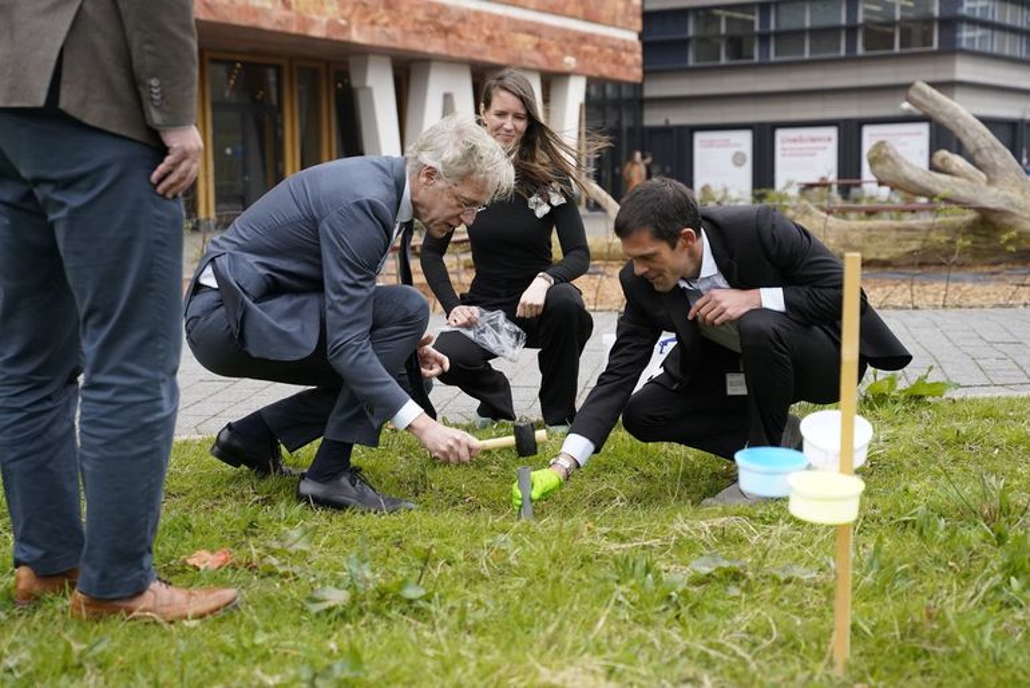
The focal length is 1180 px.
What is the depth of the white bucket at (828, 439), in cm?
221.7
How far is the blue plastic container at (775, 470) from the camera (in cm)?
211.5
